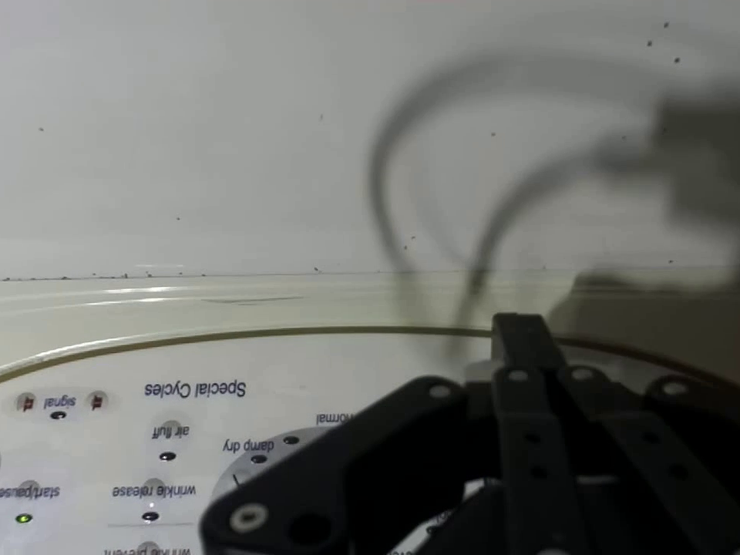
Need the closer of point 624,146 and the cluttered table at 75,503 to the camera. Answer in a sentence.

I don't see a cluttered table.

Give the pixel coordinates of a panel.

102,463

